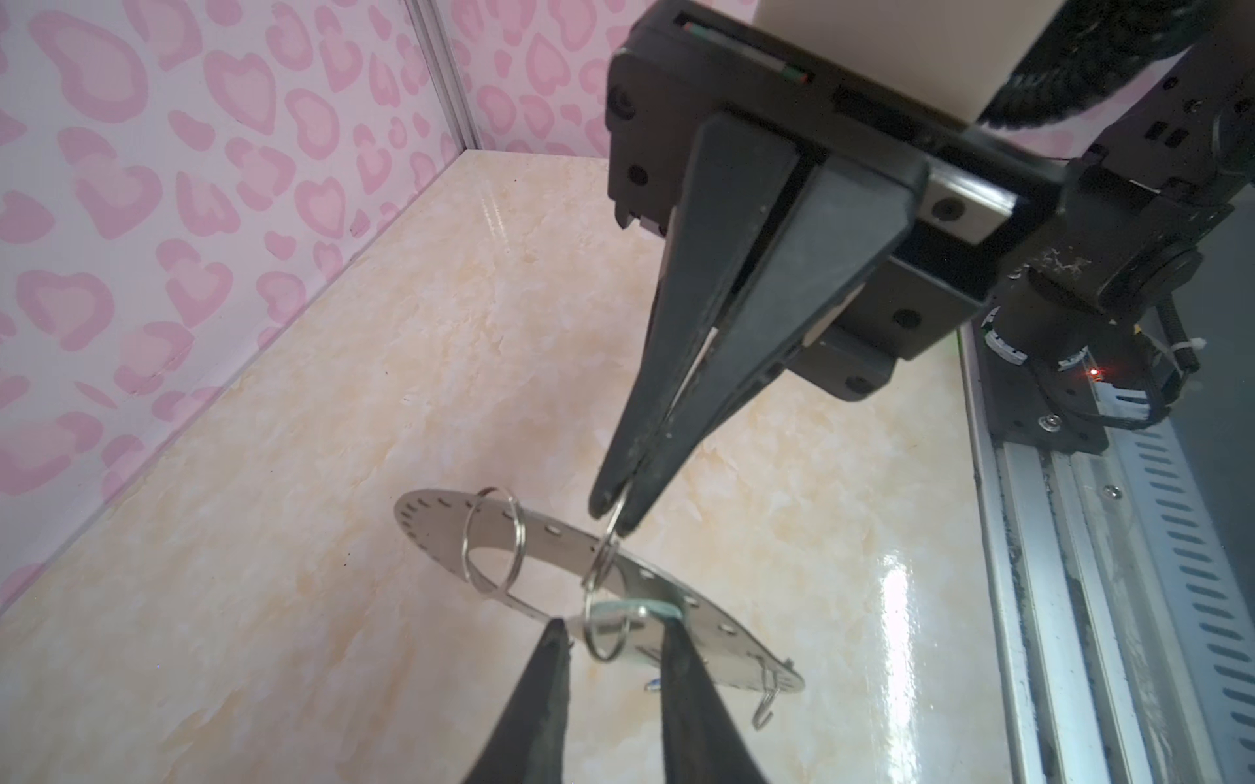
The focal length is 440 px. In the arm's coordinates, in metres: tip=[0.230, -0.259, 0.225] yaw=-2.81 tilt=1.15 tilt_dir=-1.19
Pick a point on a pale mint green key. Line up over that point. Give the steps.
Pale mint green key: at (638, 606)
Going straight down, the gripper lands at: (620, 651)
Error right in the image: about 0.005 m
Error up in the image: about 0.006 m
Image right, in the arm's axes = (cos(yaw), sin(yaw)) = (cos(-2.81), sin(-2.81)) = (-0.946, -0.326)
Image up, in the arm's axes = (-sin(yaw), cos(yaw)) = (0.326, -0.946)
Move = error right * image right + error up * image up = 0.005 * (-0.946, -0.326) + 0.006 * (0.326, -0.946) = (-0.003, -0.007) m
New position = tip + move = (0.230, -0.259) + (-0.003, -0.007) = (0.227, -0.266) m
Distance to move = sqrt((-0.003)^2 + (-0.007)^2) = 0.008 m
Lined up to begin with (within 0.02 m)? 0.008 < 0.02, so yes
